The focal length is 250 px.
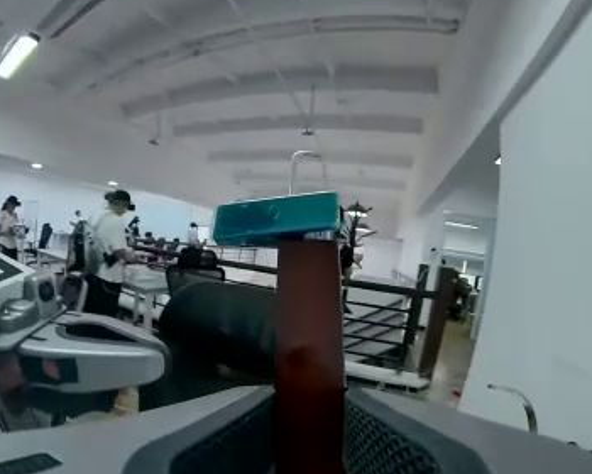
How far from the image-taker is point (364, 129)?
4.190 meters

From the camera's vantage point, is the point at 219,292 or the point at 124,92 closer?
the point at 219,292

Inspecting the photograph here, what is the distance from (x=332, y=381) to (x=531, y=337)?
1.012m

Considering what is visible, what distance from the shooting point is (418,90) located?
2800 millimetres

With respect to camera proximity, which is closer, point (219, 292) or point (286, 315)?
point (286, 315)

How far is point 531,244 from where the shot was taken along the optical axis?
764 mm

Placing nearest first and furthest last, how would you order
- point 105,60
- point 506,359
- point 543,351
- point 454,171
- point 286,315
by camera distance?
point 286,315 → point 543,351 → point 506,359 → point 454,171 → point 105,60

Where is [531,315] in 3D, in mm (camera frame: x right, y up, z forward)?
(838, -262, 678)

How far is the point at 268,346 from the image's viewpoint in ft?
1.599

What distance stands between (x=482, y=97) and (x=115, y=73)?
4.174 meters

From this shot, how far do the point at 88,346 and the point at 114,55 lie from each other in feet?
13.327

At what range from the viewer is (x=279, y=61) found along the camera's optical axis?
3.041 m

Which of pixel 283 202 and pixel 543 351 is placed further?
pixel 543 351

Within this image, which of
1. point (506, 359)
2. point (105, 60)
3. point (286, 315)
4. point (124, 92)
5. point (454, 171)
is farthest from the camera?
point (124, 92)

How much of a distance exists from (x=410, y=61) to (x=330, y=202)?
11.348 feet

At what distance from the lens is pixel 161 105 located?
4.048 meters

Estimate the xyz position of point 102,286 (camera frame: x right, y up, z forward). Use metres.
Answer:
(-1.640, -0.386, 1.870)

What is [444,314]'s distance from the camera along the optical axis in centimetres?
215.2

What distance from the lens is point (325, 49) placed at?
2.656 metres

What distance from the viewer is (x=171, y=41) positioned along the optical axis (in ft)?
7.909

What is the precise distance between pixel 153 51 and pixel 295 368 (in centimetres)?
377.6

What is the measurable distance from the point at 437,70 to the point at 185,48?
2907 mm

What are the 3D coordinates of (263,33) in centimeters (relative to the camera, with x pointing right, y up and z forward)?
(-34.4, 202.8, 222.7)
